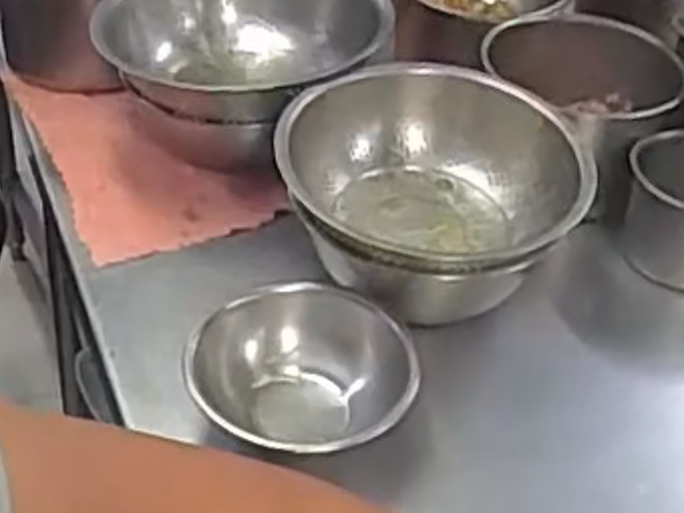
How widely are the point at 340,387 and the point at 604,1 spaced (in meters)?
0.491

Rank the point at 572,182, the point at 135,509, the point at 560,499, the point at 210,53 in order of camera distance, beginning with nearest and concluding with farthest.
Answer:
1. the point at 135,509
2. the point at 560,499
3. the point at 572,182
4. the point at 210,53

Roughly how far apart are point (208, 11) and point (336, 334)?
1.264 ft

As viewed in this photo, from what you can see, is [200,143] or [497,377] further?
[200,143]

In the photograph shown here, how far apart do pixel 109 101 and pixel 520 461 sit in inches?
20.29

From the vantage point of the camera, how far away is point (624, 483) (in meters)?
0.754

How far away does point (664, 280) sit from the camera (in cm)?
91.4

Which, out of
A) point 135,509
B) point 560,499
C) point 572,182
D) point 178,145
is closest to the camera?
point 135,509

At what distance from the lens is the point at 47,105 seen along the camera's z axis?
1052 millimetres

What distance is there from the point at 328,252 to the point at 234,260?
4.00 inches

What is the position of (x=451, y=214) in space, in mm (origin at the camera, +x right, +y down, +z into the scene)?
(85, -34, 891)

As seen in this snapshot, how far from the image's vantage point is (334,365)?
2.575 ft

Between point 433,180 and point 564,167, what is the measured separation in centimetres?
10.2

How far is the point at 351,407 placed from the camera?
0.759 metres

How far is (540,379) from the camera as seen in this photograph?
0.806m

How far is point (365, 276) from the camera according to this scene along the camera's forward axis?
79.6 centimetres

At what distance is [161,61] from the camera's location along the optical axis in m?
0.976

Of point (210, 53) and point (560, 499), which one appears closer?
point (560, 499)

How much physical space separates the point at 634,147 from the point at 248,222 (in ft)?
1.034

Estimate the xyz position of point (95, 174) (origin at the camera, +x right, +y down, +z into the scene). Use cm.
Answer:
(-21.8, -7.3, 98.1)

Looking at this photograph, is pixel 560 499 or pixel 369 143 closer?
pixel 560 499

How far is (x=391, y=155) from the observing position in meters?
0.896

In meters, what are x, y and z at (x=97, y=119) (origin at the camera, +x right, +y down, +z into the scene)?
(-0.227, -0.127, 1.027)
